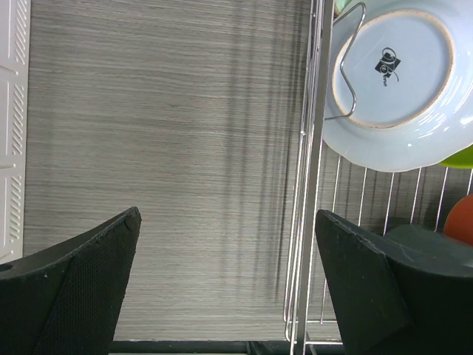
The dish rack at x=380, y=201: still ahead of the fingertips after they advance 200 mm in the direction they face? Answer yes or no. no
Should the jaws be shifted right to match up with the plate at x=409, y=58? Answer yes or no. yes
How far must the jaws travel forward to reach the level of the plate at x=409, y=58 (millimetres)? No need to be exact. 110 mm
